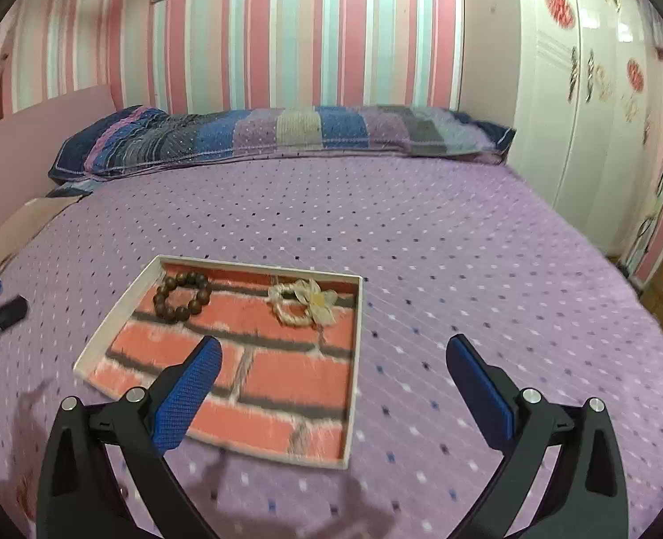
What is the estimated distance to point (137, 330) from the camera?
309mm

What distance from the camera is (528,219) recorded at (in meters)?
0.590

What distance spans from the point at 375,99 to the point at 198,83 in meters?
1.074

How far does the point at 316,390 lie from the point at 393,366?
0.091 metres

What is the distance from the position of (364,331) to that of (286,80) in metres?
1.504

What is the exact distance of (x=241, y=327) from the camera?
0.331m

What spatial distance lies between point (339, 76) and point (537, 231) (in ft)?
4.294

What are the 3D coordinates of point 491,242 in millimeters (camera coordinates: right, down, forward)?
(326, -53, 489)

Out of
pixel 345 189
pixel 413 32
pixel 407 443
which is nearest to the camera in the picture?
pixel 407 443

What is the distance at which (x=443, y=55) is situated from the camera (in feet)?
3.719

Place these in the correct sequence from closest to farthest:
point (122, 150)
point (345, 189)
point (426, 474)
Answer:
point (426, 474), point (345, 189), point (122, 150)

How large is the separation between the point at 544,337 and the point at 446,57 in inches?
63.89

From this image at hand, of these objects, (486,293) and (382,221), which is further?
(382,221)

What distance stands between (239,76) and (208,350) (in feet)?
5.501

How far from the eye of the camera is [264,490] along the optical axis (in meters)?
0.179

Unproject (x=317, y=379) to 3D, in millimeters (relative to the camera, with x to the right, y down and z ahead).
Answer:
(-14, 118, 280)

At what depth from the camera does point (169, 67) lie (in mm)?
1118

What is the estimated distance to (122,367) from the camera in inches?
10.18

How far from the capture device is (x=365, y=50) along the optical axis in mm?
1158

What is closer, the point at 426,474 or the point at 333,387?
the point at 426,474

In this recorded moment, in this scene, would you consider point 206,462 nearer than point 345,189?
Yes

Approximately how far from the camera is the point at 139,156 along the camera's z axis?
87.4 centimetres

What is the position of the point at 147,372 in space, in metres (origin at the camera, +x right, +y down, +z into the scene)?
(-0.223, 0.127, 0.262)
